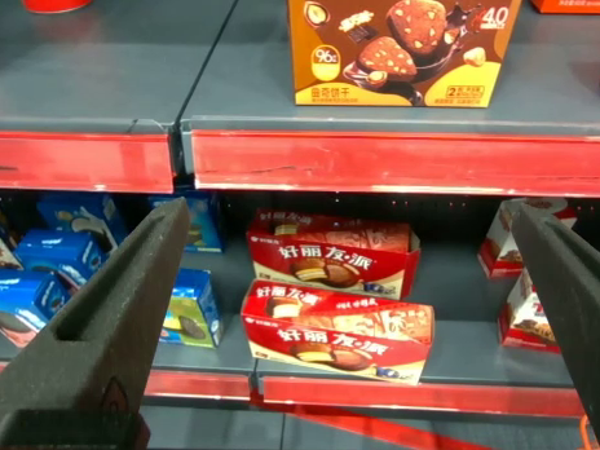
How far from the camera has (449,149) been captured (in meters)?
0.273

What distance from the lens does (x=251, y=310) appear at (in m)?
0.511

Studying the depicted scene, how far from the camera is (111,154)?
0.955 ft

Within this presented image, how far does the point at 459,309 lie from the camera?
23.45 inches

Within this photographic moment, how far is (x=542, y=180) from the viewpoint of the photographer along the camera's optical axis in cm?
27.7

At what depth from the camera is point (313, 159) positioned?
0.285 meters

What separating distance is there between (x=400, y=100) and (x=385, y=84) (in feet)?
0.051

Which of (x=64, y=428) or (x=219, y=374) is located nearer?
(x=64, y=428)

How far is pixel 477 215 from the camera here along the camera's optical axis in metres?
0.697

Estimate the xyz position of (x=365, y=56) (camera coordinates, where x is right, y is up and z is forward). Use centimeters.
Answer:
(4.1, 10.6, 25.9)

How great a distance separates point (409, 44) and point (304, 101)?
0.249ft

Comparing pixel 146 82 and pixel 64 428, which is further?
pixel 146 82

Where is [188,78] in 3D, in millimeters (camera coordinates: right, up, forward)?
(-86, 113, 326)

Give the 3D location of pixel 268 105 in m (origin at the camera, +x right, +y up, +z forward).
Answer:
(-0.022, 0.083, 0.292)

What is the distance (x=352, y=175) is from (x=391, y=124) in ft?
0.140

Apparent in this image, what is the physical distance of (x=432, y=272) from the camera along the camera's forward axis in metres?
0.640

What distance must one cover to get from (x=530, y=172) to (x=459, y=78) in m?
0.081

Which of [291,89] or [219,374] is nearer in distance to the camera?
[291,89]

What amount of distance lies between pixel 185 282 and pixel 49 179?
9.86 inches

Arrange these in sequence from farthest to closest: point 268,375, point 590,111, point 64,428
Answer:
1. point 268,375
2. point 590,111
3. point 64,428

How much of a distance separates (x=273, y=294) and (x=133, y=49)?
301mm

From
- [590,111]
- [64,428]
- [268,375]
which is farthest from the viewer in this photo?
[268,375]

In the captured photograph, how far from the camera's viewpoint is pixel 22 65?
35.5cm
